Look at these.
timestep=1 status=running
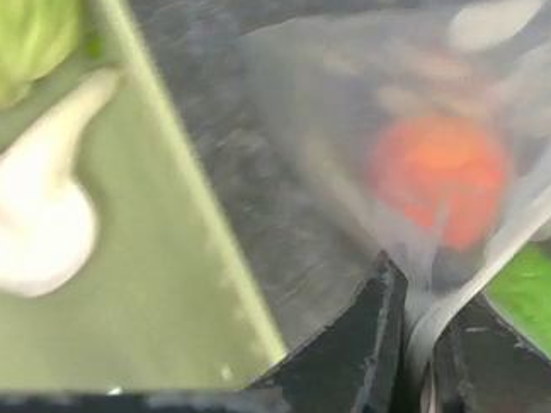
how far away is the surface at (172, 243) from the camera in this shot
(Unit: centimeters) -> Approx. 34.8 cm.
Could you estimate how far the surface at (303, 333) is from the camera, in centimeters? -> Approx. 34.9 cm.
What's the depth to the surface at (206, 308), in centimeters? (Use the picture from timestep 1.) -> Approx. 34.5 cm.
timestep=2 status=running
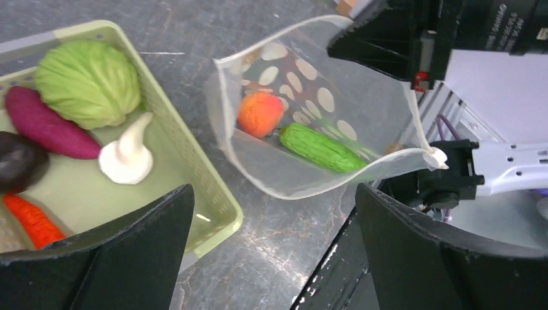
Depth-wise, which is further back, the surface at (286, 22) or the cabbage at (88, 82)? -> The surface at (286, 22).
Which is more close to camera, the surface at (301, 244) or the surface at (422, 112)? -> The surface at (301, 244).
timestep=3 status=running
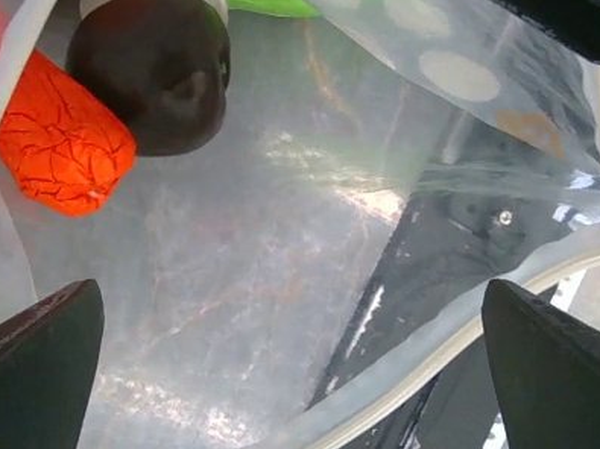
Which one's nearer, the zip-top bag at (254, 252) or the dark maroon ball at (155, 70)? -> The dark maroon ball.
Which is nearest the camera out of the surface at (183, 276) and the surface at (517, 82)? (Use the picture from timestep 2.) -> The surface at (183, 276).
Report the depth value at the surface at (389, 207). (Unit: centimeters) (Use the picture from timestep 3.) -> Approx. 36.3 cm.
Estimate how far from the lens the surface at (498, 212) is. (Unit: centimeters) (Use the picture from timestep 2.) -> Approx. 55.7 cm.
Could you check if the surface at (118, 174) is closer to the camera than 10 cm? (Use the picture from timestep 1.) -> No.
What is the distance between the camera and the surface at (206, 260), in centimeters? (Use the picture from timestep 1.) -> Approx. 34.6 cm.
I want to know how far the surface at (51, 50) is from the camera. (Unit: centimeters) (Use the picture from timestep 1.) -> Approx. 30.5 cm.
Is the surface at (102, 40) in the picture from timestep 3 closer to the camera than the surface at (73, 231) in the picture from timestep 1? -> Yes.
